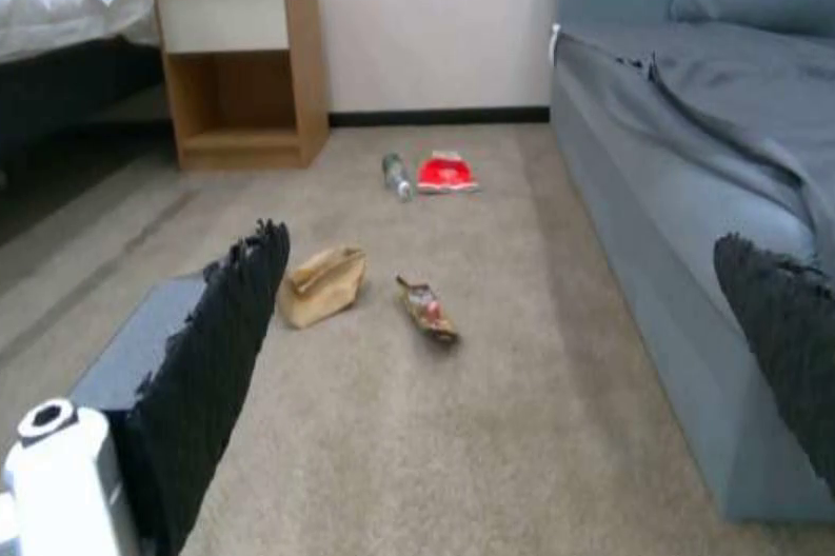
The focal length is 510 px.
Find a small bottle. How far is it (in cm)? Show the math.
Location: (394, 173)
Opposite edges: (387, 155), (405, 200)
Apparent size = √((405 - 387)² + (200 - 155)²) = 48 px
Real size ≈ 13.7 cm
Distance from the camera = focal length × real size / apparent size = 510 × 13.7 / 48 = 145.6 cm
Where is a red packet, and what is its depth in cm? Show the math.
Location: (443, 173)
Opposite edges: (419, 172), (471, 172)
Apparent size = 471 - 419 = 52 px
Real size ≈ 14.5 cm
Distance from the camera = focal length × real size / apparent size = 510 × 14.5 / 52 = 142.2 cm
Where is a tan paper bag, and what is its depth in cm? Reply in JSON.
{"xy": [320, 289], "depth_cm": 94.9}
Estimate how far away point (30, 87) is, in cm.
111.3
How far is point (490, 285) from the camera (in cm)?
101.5
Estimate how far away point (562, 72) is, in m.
1.39
